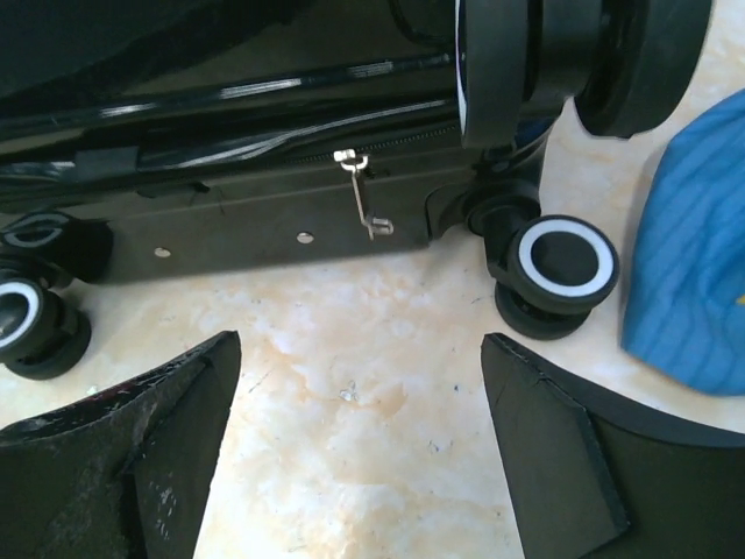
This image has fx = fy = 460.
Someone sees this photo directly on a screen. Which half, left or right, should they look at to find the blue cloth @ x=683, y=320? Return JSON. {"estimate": "right"}
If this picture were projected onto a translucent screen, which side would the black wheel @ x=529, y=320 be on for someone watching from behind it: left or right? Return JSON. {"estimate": "left"}
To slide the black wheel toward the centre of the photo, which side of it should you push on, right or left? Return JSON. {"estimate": "right"}
